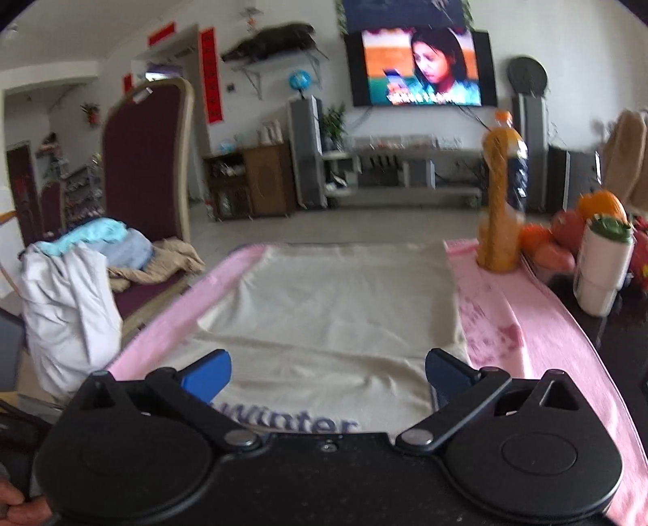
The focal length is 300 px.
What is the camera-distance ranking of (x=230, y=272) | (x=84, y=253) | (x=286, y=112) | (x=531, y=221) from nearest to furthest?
(x=84, y=253), (x=230, y=272), (x=531, y=221), (x=286, y=112)

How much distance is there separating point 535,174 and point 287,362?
92.42 inches

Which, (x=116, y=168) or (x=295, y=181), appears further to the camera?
(x=295, y=181)

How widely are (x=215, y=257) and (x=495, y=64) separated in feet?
8.279

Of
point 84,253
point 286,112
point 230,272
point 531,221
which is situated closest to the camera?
point 84,253

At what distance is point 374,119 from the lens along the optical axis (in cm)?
214.8

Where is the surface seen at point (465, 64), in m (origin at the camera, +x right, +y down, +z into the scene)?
(1.040, -1.640, 1.688)

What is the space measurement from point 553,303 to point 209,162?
268.9cm

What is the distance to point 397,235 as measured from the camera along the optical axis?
1.788 meters

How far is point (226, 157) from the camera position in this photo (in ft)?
7.662

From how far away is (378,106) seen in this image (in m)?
2.071

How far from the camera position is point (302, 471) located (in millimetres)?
47

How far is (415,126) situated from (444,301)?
211.2 cm

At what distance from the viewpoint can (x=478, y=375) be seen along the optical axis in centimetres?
8.4

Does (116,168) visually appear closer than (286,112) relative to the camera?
Yes

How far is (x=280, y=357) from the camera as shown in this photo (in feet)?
1.154

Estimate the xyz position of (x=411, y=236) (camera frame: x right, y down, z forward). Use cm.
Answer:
(49.5, -26.1, 176.1)

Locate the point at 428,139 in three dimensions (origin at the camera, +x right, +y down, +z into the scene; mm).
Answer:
(761, -1075, 2049)

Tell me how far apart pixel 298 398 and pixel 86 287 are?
380 millimetres

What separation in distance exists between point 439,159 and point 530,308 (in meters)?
2.084

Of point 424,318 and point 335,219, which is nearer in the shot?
point 424,318

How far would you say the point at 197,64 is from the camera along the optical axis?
7.793ft

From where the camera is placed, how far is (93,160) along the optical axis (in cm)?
295.3
